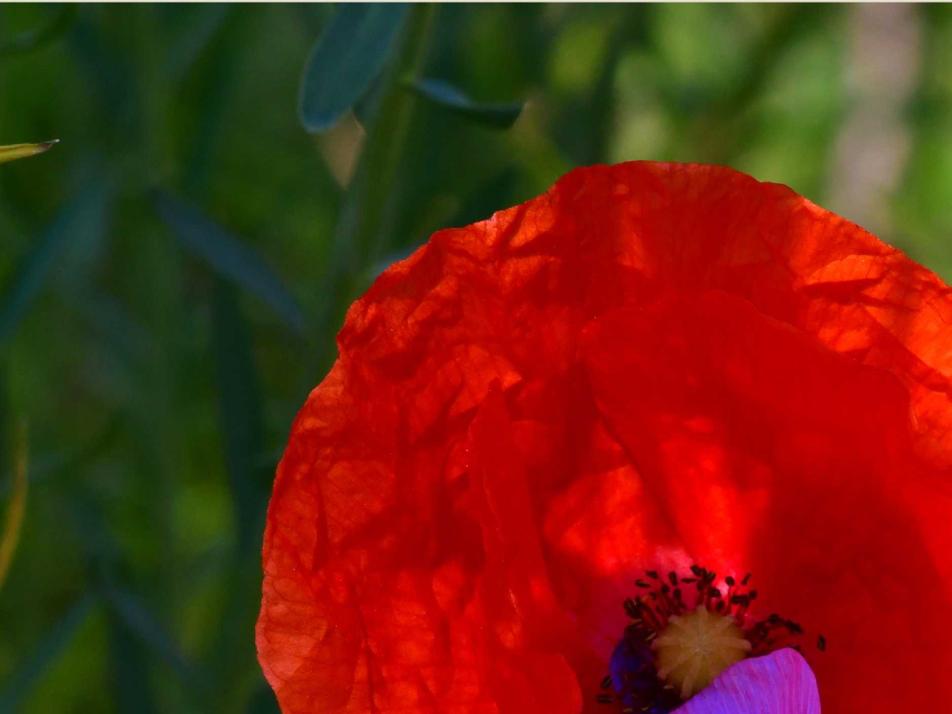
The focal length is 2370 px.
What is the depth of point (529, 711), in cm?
17.2
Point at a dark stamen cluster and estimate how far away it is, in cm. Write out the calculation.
Pixel: (657, 617)
Edges: (600, 702), (748, 578)
Size in pixels = sqrt((748 - 600)^2 + (702 - 578)^2) = 193 px
Actual size ≈ 1.6 cm
Distance from the camera = focal length * actual size / size in pixels = 2370 * 1.6 / 193 = 19.6 cm
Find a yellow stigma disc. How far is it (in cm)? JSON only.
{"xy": [697, 649], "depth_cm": 19.2}
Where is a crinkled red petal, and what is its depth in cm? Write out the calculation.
Pixel: (516, 349)
Edges: (263, 659), (826, 214)
Size in pixels = sqrt((826 - 263)^2 + (659 - 214)^2) = 718 px
Actual size ≈ 5.4 cm
Distance from the camera = focal length * actual size / size in pixels = 2370 * 5.4 / 718 = 17.8 cm
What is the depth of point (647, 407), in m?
0.187
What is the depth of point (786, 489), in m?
0.193
